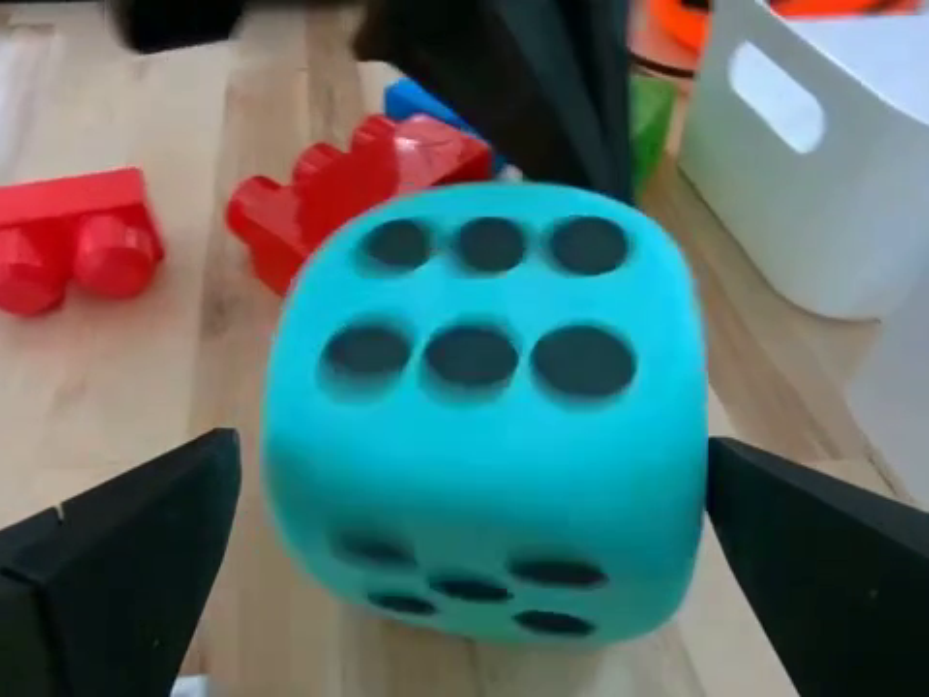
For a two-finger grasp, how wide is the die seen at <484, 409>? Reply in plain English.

Just about 7.5 cm.

